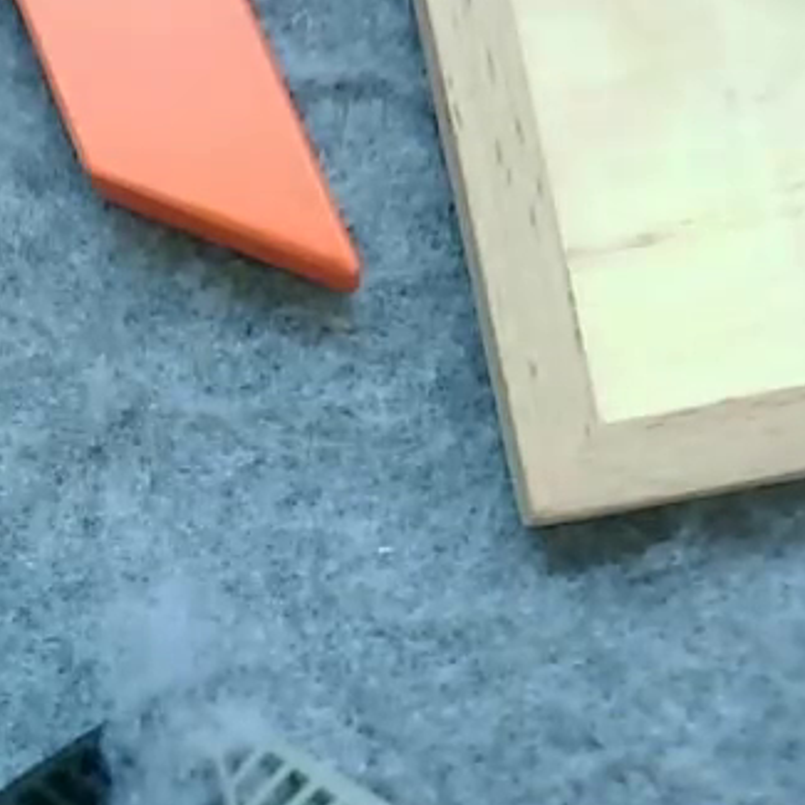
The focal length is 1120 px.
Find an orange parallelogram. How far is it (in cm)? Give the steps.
Position in the image: (179, 102)
Opposite edges: (80, 160), (281, 76)
Apparent size = √((281 − 80)² + (160 − 76)²) = 218 px
Real size ≈ 2.5 cm
Depth = focal length × real size ÷ apparent size = 1120 × 2.5 ÷ 218 = 12.8 cm
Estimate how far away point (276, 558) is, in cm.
13.2
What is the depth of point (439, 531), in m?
0.130
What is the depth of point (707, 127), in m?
0.128
